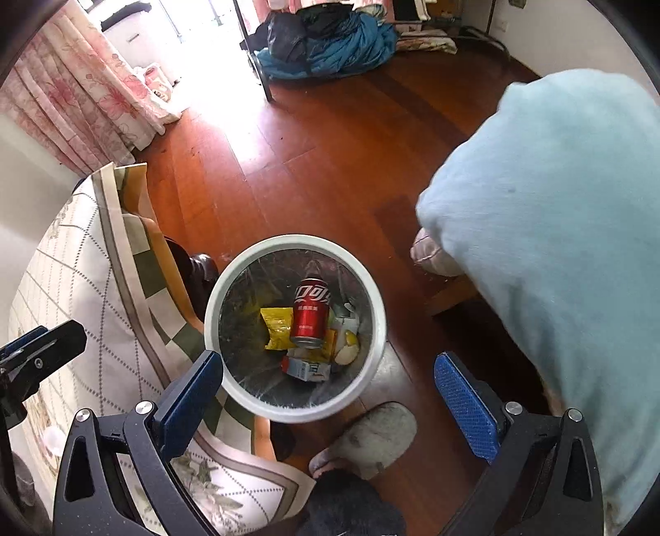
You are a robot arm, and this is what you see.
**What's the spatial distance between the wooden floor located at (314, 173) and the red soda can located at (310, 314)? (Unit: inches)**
about 17.9 inches

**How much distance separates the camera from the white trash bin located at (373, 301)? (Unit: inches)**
about 11.5 inches

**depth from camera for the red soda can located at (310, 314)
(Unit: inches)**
about 15.8 inches

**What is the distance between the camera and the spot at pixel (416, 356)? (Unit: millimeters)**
about 521 millimeters

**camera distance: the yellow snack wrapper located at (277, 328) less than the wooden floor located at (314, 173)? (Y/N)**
Y

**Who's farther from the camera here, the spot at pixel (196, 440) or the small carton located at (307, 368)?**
the small carton located at (307, 368)

